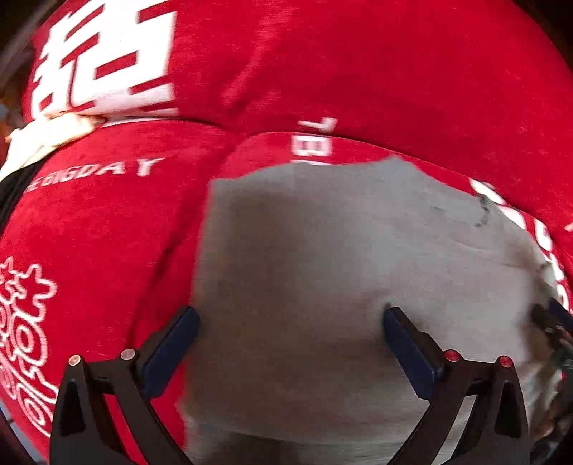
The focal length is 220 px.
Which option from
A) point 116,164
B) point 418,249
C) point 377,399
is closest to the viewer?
point 377,399

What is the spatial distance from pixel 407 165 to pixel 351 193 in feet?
0.28

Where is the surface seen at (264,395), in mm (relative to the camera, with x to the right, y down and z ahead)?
(-12, 77, 93)

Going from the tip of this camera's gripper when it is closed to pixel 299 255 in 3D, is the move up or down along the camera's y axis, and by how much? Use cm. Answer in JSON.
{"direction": "up", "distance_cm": 2.7}

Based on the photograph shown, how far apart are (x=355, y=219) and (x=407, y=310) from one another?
0.07m

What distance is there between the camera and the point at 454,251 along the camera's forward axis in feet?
0.46

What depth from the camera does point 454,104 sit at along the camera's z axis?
0.13 metres

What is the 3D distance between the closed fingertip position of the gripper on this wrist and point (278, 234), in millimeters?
41

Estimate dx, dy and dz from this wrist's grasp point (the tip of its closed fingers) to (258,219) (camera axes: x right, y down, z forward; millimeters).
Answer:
(-19, -50, 10)

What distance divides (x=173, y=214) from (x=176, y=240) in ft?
0.08

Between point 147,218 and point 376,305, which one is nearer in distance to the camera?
point 376,305

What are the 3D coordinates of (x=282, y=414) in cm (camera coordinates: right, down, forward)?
(-0.3, 8.7, 8.8)

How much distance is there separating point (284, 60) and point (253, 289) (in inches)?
7.45

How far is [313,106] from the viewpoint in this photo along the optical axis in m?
0.18

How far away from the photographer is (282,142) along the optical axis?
20.9cm

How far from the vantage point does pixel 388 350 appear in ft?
0.34

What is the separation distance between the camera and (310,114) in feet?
0.63

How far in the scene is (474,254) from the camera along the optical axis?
14.2 cm

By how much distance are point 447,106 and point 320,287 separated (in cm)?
20.1

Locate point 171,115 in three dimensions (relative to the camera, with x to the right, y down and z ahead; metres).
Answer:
(-0.149, -0.162, 0.217)

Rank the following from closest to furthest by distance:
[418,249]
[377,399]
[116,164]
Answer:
1. [377,399]
2. [418,249]
3. [116,164]

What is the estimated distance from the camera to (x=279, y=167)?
0.17 m

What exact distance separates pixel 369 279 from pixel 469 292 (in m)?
0.09

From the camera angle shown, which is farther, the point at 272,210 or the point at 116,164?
the point at 116,164

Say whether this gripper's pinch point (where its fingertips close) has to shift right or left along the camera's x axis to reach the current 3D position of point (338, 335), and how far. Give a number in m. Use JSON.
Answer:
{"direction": "right", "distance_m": 0.027}

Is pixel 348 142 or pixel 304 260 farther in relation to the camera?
pixel 348 142

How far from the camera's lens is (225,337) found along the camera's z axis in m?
0.10
